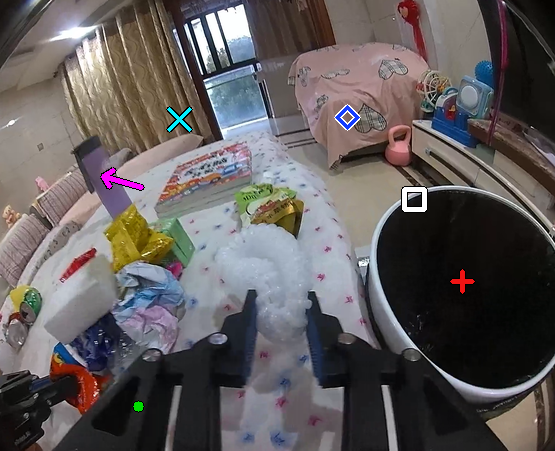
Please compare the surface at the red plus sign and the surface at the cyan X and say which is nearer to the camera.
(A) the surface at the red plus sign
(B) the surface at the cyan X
(A) the surface at the red plus sign
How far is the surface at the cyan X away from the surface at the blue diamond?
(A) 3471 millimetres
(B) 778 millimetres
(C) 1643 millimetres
(C) 1643 millimetres
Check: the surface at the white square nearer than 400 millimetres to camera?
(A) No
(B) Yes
(B) Yes
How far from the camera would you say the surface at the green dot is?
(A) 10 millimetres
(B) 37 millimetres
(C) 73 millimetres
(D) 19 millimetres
(B) 37 millimetres
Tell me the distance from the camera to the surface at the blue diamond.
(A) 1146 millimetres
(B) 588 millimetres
(A) 1146 millimetres
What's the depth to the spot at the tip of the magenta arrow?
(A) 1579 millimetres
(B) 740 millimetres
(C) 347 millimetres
(C) 347 millimetres
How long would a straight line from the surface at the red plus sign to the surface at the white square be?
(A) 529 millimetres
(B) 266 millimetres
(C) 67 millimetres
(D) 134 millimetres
(D) 134 millimetres
